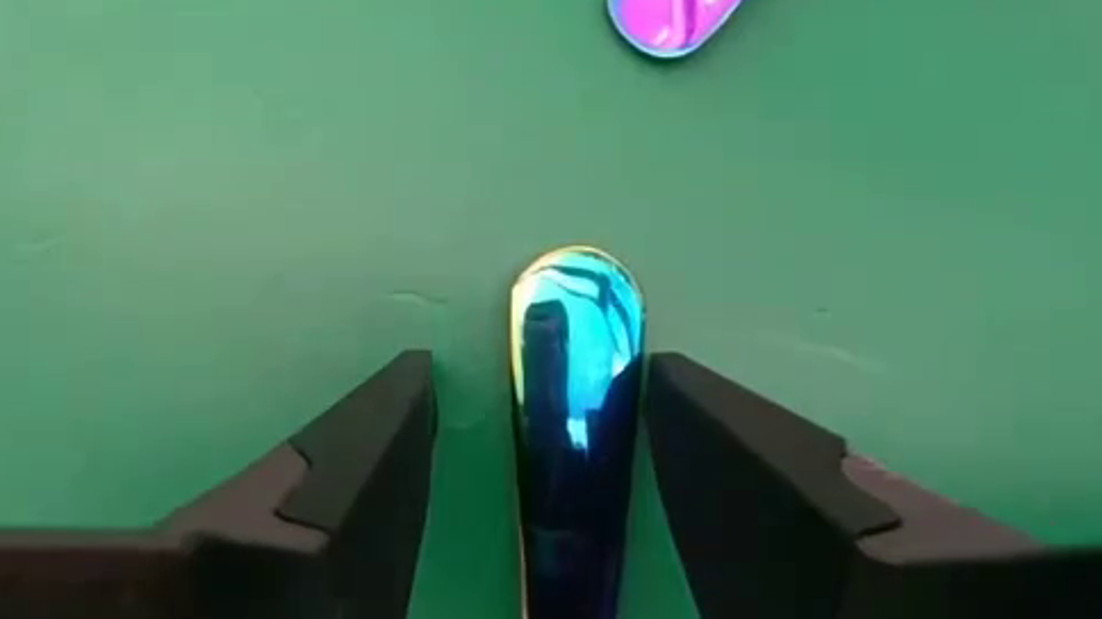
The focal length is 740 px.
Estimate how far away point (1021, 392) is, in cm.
11.1
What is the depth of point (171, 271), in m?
0.108
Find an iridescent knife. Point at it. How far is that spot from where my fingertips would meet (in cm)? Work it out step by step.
Where the fingertips would meet: at (541, 373), depth ≈ 10.9 cm
Iridescent knife: at (574, 292), depth ≈ 10.4 cm
Ahead = object depth − fingertip depth = 10.4 − 10.9 = -0.5 cm
Right of the fingertips ≈ 0.4 cm
Down from the fingertips ≈ -1.2 cm
Straight-line distance = √(ahead² + right² + down²) = √((-0.5)² + 0.4² + (-1.2)²) = 1.4 cm
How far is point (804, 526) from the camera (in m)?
0.064
